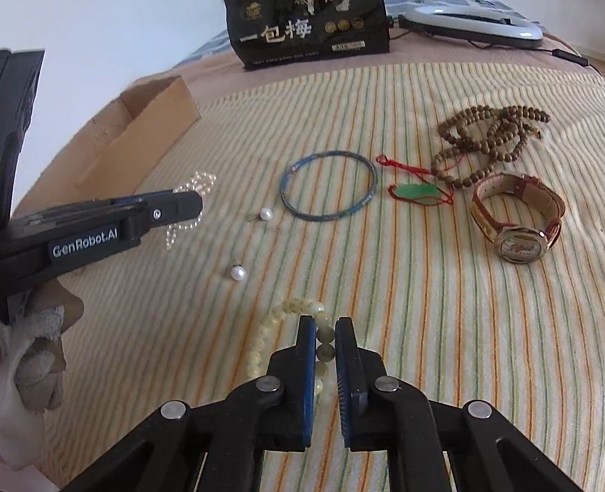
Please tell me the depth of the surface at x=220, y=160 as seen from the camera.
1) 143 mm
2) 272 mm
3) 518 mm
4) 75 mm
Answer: 2) 272 mm
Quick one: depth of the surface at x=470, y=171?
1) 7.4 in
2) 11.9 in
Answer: 1) 7.4 in
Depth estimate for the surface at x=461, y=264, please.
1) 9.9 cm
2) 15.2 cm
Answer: 2) 15.2 cm
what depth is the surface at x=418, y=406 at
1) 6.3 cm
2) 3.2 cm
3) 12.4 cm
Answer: 1) 6.3 cm
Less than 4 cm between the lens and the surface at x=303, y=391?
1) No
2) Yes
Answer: 1) No
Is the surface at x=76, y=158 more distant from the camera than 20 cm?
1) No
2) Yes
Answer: 2) Yes
